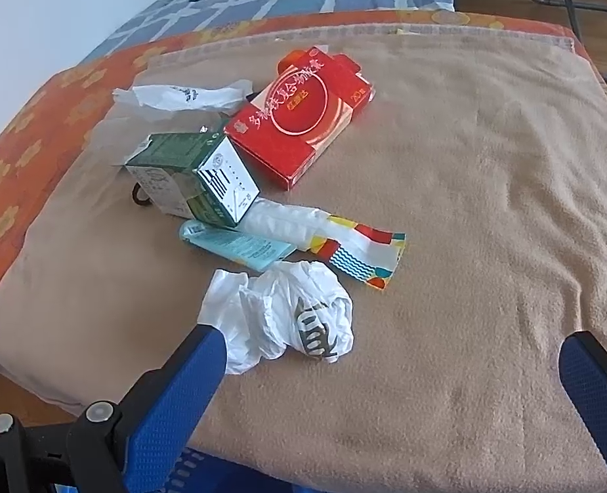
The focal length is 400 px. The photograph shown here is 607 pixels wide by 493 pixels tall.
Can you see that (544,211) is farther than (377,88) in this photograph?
No

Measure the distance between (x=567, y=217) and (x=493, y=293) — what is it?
9.5 centimetres

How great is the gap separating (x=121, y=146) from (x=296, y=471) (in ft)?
1.156

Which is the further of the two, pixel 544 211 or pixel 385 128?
pixel 385 128

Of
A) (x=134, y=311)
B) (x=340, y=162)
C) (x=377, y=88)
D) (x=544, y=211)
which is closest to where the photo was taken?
(x=544, y=211)

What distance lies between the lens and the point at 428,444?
209 mm

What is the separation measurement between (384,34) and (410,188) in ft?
0.958

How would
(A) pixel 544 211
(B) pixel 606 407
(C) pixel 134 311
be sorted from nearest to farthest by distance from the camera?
(B) pixel 606 407 → (A) pixel 544 211 → (C) pixel 134 311

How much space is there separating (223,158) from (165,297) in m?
0.119

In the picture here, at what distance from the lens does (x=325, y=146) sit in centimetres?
35.5

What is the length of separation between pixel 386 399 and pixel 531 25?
0.603m

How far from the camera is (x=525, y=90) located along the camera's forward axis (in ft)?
1.184

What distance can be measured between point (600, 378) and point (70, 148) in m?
0.662

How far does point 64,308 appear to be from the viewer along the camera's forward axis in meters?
0.335

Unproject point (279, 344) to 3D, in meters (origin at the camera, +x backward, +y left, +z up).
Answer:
(-0.221, 0.014, -0.054)

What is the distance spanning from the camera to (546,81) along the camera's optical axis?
1.186 ft

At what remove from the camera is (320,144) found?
0.342m

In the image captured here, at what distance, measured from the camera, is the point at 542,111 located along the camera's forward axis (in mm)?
336

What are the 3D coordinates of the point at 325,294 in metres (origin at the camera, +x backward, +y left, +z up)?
(-0.229, -0.012, -0.027)

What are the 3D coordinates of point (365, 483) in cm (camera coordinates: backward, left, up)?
(-21.0, -2.9, -14.2)

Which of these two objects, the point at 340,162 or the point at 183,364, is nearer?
the point at 183,364

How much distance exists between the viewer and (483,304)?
0.244 metres

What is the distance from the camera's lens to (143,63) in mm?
670
